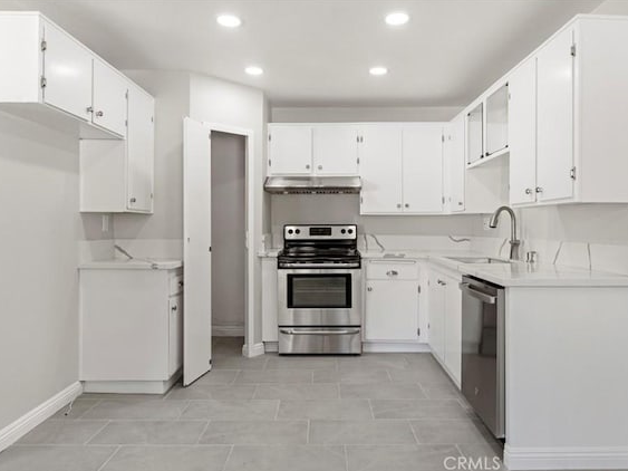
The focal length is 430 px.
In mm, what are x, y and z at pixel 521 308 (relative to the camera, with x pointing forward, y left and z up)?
(2101, -1026, -361)

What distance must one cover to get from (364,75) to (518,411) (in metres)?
2.77

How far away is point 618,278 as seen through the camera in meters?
2.07

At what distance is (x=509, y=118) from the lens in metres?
2.74

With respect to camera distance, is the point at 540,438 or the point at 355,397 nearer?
the point at 540,438

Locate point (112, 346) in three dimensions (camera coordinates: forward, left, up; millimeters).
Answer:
(3081, 1431, -787)

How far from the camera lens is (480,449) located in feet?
7.41

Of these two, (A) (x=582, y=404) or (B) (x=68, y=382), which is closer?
(A) (x=582, y=404)

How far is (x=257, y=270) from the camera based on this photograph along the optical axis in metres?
4.04

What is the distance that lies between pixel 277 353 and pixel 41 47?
2.98 m

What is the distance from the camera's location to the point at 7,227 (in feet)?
7.83

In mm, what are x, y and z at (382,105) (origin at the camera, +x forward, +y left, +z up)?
(4542, -723, 1380)

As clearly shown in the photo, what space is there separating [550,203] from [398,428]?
153 centimetres

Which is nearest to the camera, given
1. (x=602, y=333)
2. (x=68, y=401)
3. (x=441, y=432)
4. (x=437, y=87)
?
(x=602, y=333)

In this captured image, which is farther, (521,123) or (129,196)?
(129,196)

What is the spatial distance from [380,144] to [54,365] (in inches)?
128

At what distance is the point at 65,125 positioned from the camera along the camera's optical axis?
9.19ft

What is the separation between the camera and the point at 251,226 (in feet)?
13.1

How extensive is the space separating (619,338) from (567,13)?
1.91 metres

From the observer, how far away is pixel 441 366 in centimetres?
359

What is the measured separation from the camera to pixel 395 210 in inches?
169

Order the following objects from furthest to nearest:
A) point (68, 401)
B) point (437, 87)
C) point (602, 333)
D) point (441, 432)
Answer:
point (437, 87) > point (68, 401) > point (441, 432) > point (602, 333)

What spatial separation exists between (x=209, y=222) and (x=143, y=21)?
1.48m
